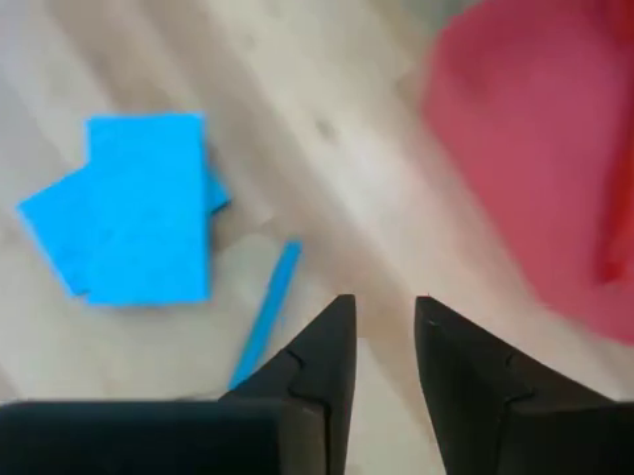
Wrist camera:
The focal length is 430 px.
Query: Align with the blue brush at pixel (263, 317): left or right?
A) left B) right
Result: A
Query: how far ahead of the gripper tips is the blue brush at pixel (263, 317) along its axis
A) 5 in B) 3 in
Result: A
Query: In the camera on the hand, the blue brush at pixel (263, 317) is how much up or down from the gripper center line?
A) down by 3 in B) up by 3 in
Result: A
